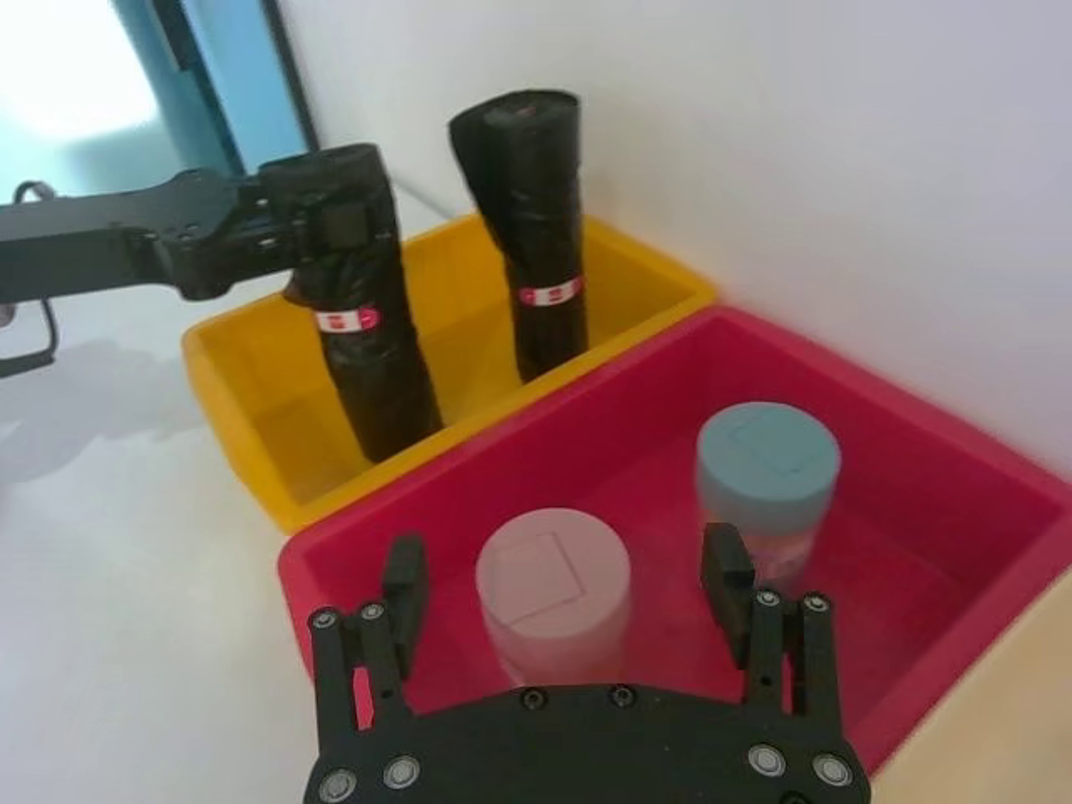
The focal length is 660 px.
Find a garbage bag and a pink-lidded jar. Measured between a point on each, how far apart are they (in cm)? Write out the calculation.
Garbage bag: pixel (362, 334), depth ≈ 30.2 cm
Pink-lidded jar: pixel (553, 617), depth ≈ 19.4 cm
Difference in the image plane ≈ 12.7 cm
Depth difference = 30.2 − 19.4 = 10.8 cm
Straight-line distance = √(difference in the image plane² + depth difference²) = √(12.7² + 10.8²) = 16.7 cm
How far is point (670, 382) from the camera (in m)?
0.320
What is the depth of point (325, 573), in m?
0.246
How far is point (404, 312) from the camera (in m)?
0.312
